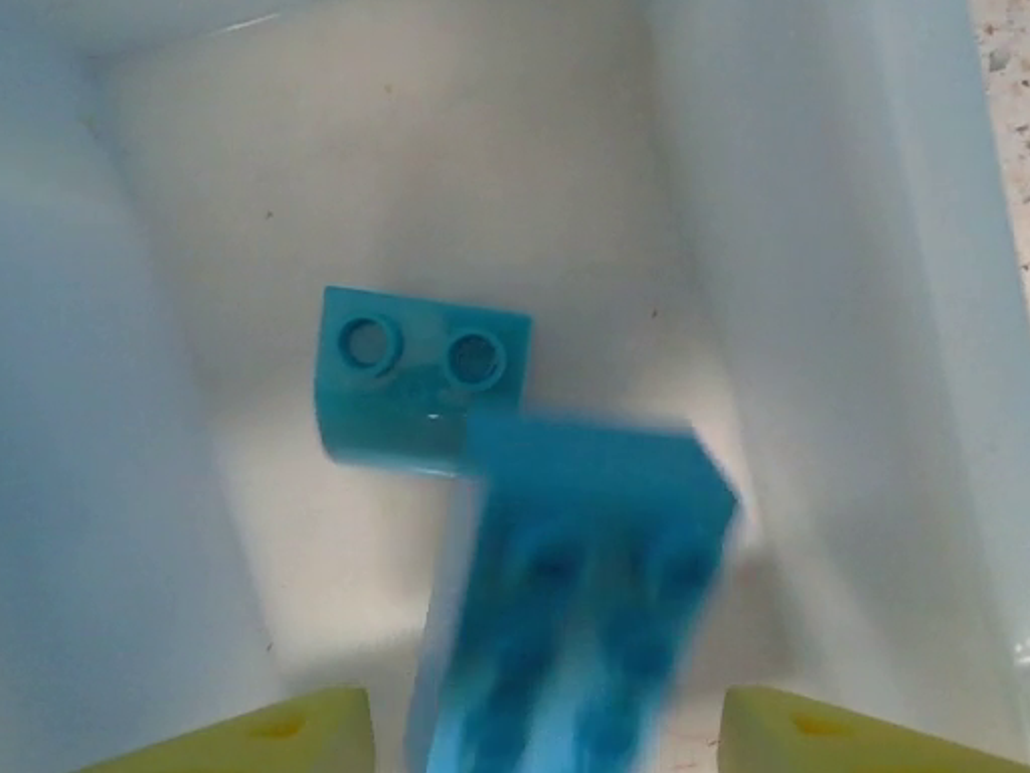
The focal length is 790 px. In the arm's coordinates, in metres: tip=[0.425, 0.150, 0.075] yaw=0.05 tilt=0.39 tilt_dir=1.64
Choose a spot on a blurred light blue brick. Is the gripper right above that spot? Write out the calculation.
Blurred light blue brick: at (572, 631)
Where the gripper would land: (546, 688)
Gap right in the image ~ 0.003 m
Gap up in the image ~ 0.008 m
Image right, in the arm's axes = (cos(yaw), sin(yaw)) = (cos(0.05), sin(0.05)) = (0.999, 0.050)
Image up, in the arm's axes = (-sin(yaw), cos(yaw)) = (-0.050, 0.999)
Move = gap right * image right + gap up * image up = 0.003 * (0.999, 0.050) + 0.008 * (-0.050, 0.999) = (0.003, 0.008) m
Goal = tip + move = (0.425, 0.150) + (0.003, 0.008) = (0.428, 0.158) m
Distance to move = sqrt(0.003**2 + 0.008**2) = 0.009 m
Lined up (within 0.02 m)? 0.009 < 0.02, so yes
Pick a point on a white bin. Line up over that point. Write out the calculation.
White bin: at (853, 246)
Where the gripper would land: (546, 688)
Gap right in the image ~ 0.057 m
Gap up in the image ~ 0.065 m
Image right, in the arm's axes = (cos(yaw), sin(yaw)) = (cos(0.05), sin(0.05)) = (0.999, 0.050)
Image up, in the arm's axes = (-sin(yaw), cos(yaw)) = (-0.050, 0.999)
Move = gap right * image right + gap up * image up = 0.057 * (0.999, 0.050) + 0.065 * (-0.050, 0.999) = (0.054, 0.068) m
Goal = tip + move = (0.425, 0.150) + (0.054, 0.068) = (0.479, 0.218) m
Distance to move = sqrt(0.054**2 + 0.068**2) = 0.087 m
Already lined up (within 0.02 m)? 0.087 >= 0.02, so no
